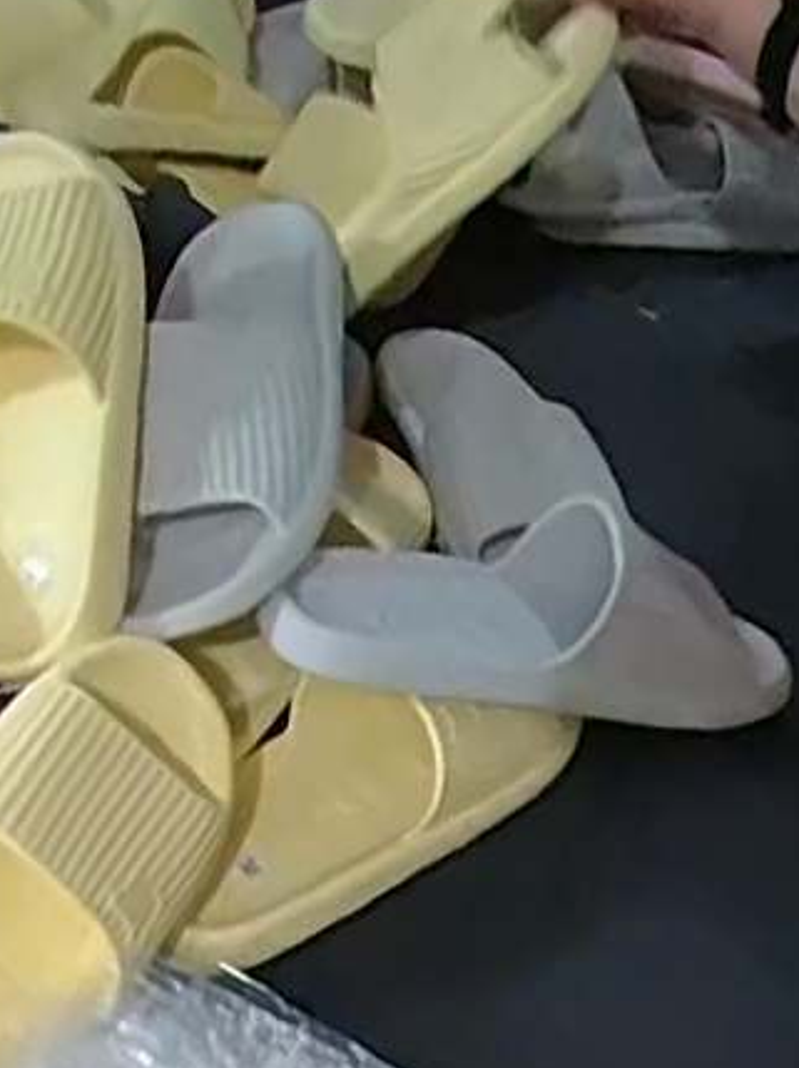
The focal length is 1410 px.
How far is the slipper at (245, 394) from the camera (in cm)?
69.1
